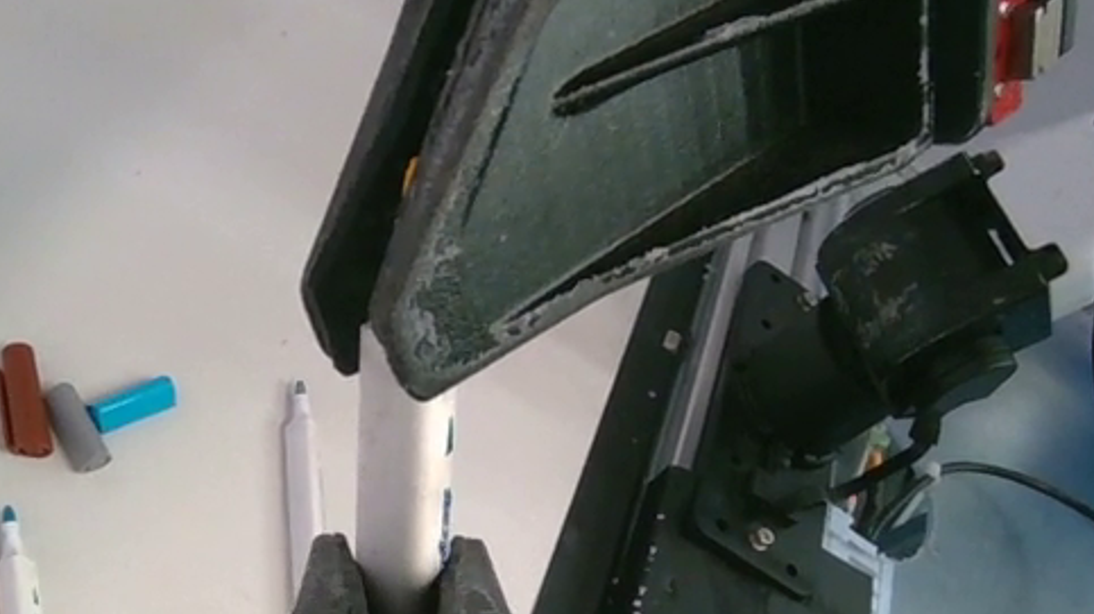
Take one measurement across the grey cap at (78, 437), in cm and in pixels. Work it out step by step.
True size ≈ 3.1 cm
Endpoints: (55, 389), (94, 468)
Size in the image = √((94 - 55)² + (468 - 389)²) = 88 px
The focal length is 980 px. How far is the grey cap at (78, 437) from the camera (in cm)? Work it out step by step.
Depth = focal length · true size / size in the image = 980 · 3.1 / 88 = 34.5 cm
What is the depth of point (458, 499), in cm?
39.6
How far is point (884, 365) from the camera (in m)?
0.396
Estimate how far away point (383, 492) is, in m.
0.116
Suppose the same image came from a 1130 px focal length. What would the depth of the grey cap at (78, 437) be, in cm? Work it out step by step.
Depth = focal length · true size / size in the image = 1130 · 3.1 / 88 = 39.8 cm
